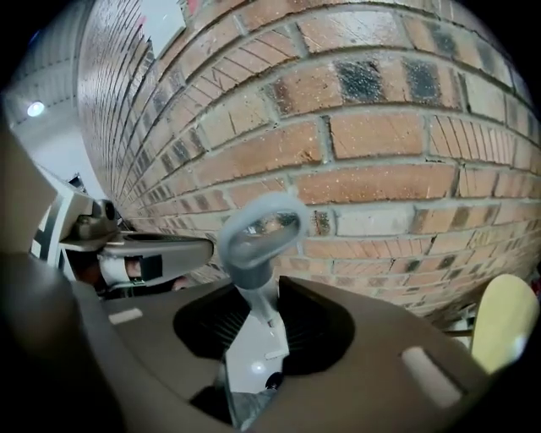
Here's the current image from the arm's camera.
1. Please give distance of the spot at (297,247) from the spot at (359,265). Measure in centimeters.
Just about 13.5 centimeters.
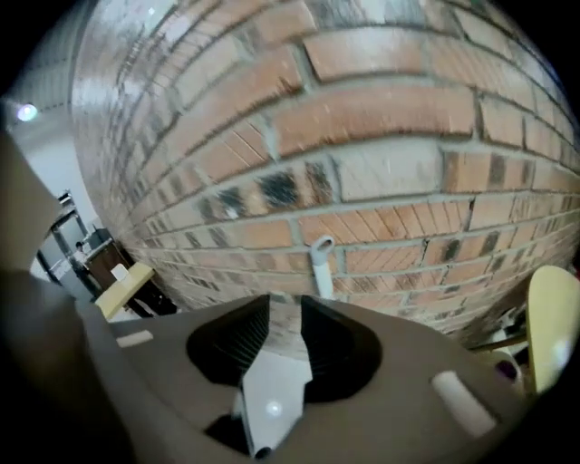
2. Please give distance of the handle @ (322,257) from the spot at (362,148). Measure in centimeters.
Just about 14.7 centimeters.
